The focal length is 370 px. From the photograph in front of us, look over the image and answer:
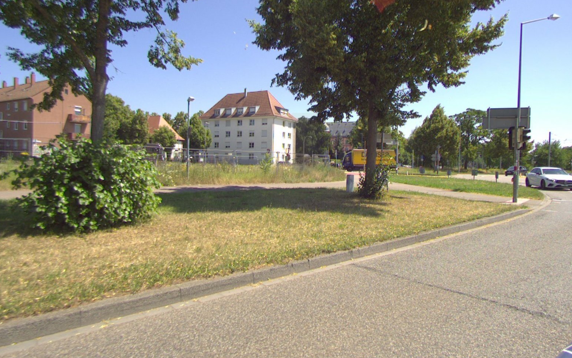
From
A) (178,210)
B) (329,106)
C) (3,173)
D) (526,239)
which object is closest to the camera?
(3,173)

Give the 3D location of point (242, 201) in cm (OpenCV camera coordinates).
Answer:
(-148, 73, 1247)

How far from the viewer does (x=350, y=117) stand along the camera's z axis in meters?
17.4

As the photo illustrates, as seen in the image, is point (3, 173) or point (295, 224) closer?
point (3, 173)

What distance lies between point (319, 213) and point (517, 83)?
17951mm

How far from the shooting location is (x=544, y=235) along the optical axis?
26.8 ft

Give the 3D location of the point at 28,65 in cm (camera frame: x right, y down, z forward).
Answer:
(-570, -242, 795)

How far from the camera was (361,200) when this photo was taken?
1340 centimetres

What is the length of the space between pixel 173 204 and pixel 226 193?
138 inches

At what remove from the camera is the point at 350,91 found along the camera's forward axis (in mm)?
13739

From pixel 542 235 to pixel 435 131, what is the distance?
6180cm

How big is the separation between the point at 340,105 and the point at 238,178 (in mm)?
7727

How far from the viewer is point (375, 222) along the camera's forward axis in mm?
8406

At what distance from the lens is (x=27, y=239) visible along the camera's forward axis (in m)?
6.35

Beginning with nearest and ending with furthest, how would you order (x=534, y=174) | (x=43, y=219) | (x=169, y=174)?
(x=43, y=219)
(x=169, y=174)
(x=534, y=174)

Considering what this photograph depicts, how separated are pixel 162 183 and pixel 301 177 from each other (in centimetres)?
1078

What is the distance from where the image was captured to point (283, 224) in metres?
7.88

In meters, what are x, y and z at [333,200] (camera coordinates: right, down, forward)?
(1.68, 0.72, 13.08)

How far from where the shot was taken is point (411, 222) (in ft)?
27.9

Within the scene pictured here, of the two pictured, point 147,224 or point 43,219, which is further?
point 147,224

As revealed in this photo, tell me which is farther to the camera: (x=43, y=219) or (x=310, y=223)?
(x=310, y=223)

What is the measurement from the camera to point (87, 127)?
2342 inches

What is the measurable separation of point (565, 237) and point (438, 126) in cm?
6160
